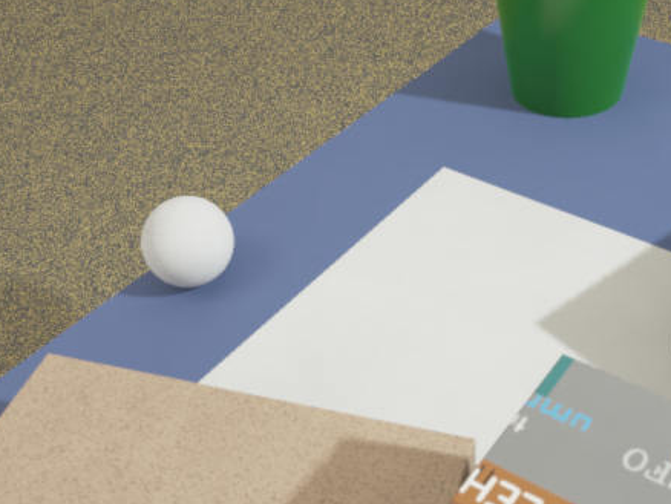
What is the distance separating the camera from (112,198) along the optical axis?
162.0 centimetres

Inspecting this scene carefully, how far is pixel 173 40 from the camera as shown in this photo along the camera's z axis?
200.4 centimetres

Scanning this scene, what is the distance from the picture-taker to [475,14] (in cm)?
196.5

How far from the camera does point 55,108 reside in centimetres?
185.1

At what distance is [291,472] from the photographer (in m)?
0.353

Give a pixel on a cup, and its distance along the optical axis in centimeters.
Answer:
[572,14], 51.3 centimeters

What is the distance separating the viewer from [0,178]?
1695 mm

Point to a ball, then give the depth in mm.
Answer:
(187, 241), 460 mm

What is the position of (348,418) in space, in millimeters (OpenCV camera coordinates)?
(5, 60, 368)

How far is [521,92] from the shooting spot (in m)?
0.571

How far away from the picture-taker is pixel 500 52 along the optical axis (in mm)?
628
